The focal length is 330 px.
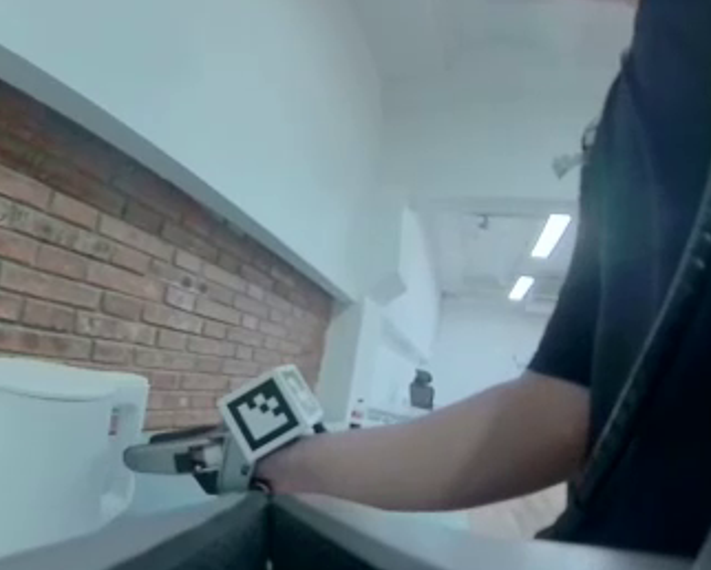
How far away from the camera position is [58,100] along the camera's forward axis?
0.43 meters

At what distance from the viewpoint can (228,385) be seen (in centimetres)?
107.7

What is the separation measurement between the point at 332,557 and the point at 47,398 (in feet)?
0.78

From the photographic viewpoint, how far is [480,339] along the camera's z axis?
5447mm

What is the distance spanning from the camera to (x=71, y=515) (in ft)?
0.54

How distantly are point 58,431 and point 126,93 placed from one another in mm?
665

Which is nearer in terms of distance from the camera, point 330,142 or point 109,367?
point 109,367

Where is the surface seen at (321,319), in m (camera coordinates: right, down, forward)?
(-0.187, 0.191, 1.875)

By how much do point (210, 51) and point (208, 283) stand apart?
0.68 metres

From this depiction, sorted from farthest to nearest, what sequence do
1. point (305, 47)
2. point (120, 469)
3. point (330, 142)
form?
point (330, 142) → point (305, 47) → point (120, 469)

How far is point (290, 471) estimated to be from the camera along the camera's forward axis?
27.7cm

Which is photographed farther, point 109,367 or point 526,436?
point 109,367

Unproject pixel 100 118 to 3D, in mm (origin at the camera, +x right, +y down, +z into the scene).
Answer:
(-468, -353, 500)

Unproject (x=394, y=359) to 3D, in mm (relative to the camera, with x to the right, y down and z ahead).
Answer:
(467, 849, 3929)

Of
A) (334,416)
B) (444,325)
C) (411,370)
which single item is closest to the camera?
(334,416)

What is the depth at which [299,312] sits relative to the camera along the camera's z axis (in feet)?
5.28

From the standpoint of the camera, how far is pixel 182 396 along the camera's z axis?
2.813 feet

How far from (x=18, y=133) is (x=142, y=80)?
28.1cm

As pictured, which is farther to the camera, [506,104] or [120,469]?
[506,104]

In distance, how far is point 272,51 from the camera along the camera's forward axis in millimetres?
1043

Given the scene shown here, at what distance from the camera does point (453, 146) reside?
2.05 m

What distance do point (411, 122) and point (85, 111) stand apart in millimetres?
2031

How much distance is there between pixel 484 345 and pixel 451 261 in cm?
146.1
